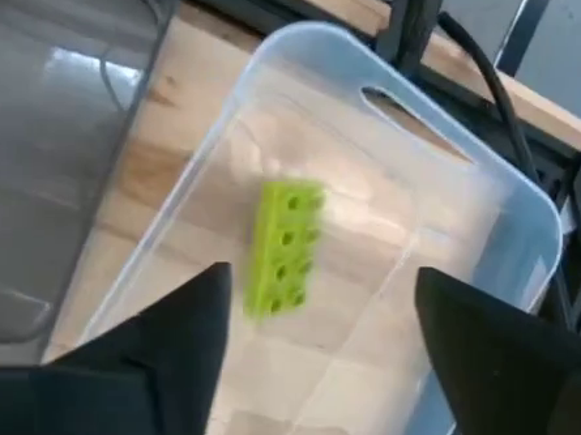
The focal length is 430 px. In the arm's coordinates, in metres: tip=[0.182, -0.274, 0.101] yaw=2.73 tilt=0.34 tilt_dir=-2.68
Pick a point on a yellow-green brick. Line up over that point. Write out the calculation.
Yellow-green brick: pixel (285, 250)
Where the gripper would land: (265, 229)
Offset right in the image: about 0.010 m
Offset up in the image: about -0.010 m
Image right, in the arm's axes = (cos(yaw), sin(yaw)) = (cos(2.73), sin(2.73)) = (-0.916, 0.400)
Image up, in the arm's axes = (-sin(yaw), cos(yaw)) = (-0.400, -0.916)
Move = offset right * image right + offset up * image up = 0.010 * (-0.916, 0.400) + (-0.010) * (-0.400, -0.916) = (-0.005, 0.013) m
Target = tip + move = (0.182, -0.274) + (-0.005, 0.013) = (0.177, -0.261) m
Distance to move = sqrt((-0.005)^2 + 0.013^2) = 0.014 m
Lined up to begin with (within 0.02 m)? 0.014 < 0.02, so yes
